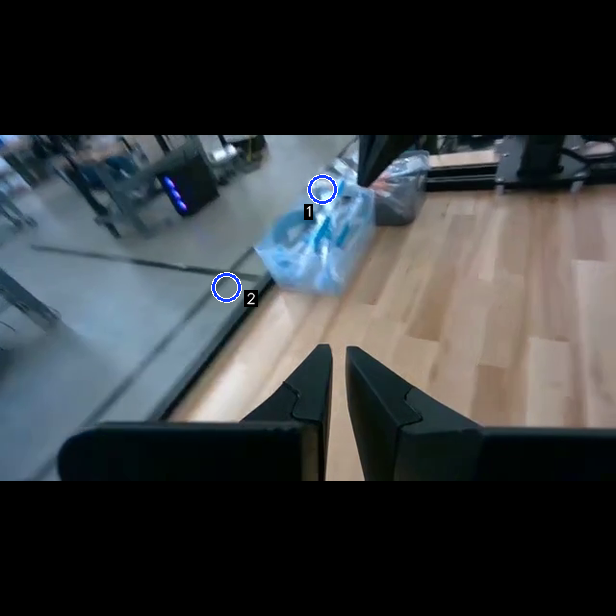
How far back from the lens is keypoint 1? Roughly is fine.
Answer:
57 centimetres
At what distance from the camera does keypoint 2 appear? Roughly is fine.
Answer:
216 centimetres
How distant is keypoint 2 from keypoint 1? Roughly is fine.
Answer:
170 centimetres
